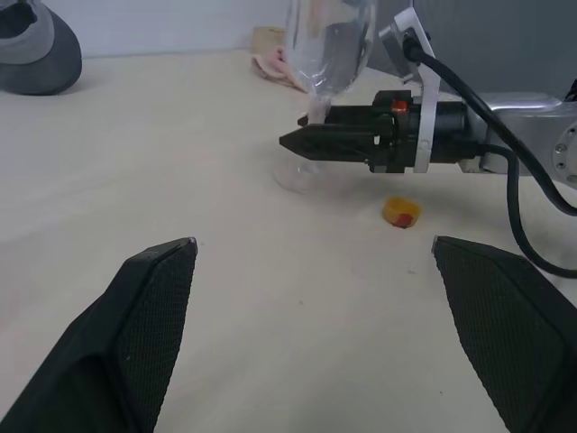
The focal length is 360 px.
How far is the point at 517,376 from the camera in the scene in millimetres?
68

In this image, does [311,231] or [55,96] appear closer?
[311,231]

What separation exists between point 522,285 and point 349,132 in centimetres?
22.6

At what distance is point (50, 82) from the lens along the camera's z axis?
1.367ft

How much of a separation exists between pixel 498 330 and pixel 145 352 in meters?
0.07

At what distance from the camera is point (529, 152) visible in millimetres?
239

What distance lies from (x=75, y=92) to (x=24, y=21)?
0.271 ft

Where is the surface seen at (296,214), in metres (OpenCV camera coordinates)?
(0.007, -0.004, 0.294)

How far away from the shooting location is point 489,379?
7.6 centimetres

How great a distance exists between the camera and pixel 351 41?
0.25 meters

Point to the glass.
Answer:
(325, 45)

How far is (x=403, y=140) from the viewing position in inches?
10.61

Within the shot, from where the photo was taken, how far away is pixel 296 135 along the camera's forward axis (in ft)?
0.99

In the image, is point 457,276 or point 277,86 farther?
point 277,86

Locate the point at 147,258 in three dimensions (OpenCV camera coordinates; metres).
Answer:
(-0.031, 0.009, 0.079)

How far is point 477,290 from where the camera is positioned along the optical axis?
0.08 m

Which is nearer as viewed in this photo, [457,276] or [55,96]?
[457,276]

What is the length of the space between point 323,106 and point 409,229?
0.13 metres
